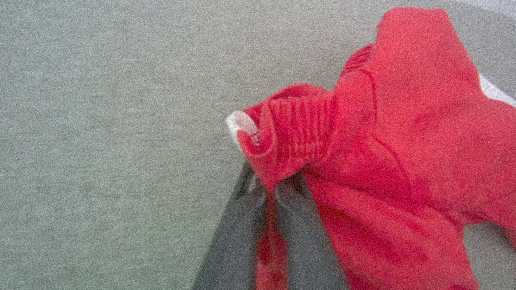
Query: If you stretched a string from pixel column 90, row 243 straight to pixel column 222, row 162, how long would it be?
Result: 64 millimetres
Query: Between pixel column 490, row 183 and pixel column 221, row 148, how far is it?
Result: 142 millimetres
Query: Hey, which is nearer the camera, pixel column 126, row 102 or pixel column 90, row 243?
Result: Pixel column 90, row 243
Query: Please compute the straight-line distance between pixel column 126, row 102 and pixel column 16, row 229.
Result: 69 millimetres
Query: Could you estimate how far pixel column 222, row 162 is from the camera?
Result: 143 millimetres
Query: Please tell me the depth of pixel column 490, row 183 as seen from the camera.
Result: 133 millimetres
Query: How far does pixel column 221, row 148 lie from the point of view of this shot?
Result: 146 millimetres
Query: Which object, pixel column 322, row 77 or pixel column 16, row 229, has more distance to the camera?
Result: Pixel column 322, row 77
